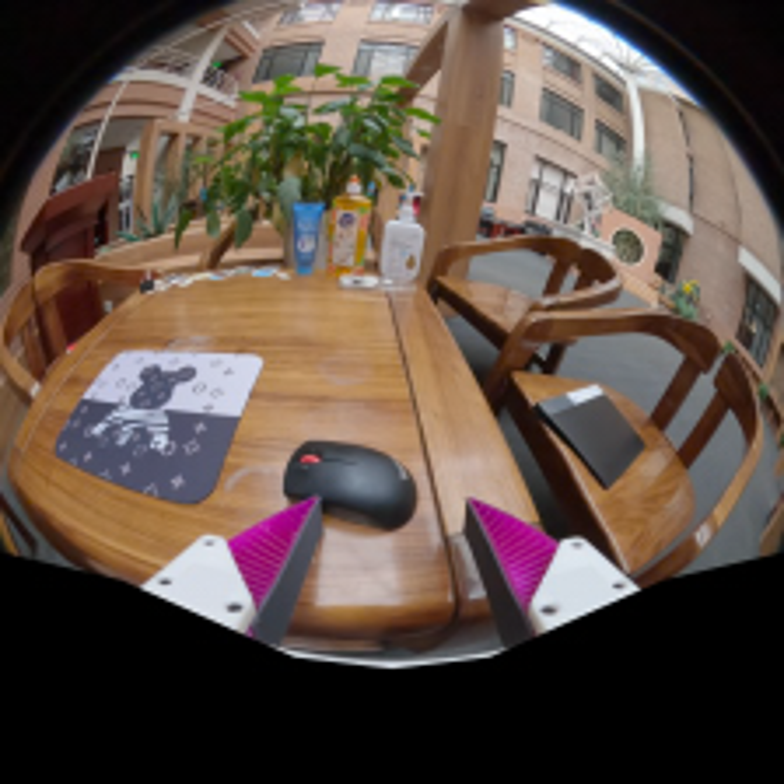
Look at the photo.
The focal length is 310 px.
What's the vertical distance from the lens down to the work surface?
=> The camera is at 19.7 cm.
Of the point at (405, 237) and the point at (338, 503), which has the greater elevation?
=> It's the point at (405, 237).
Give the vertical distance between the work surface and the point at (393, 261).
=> It's 3.8 cm up.
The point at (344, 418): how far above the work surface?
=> Its height is 0.0 cm.
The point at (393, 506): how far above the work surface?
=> Its height is 1.7 cm.
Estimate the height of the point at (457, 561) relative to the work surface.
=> It's 0.0 cm up.
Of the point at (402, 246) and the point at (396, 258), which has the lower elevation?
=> The point at (396, 258) is lower.
